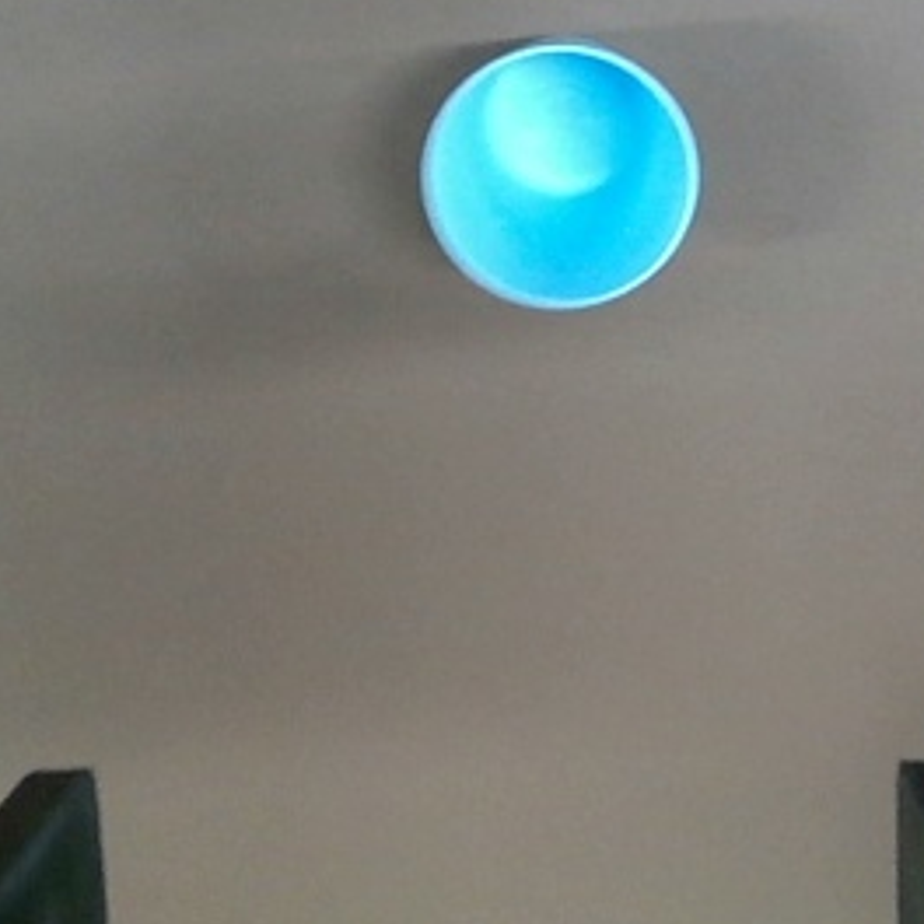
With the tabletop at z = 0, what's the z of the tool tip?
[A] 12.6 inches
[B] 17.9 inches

A

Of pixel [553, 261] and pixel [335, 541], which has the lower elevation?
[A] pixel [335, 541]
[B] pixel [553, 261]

A

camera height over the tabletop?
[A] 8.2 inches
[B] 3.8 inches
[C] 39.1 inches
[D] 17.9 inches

D

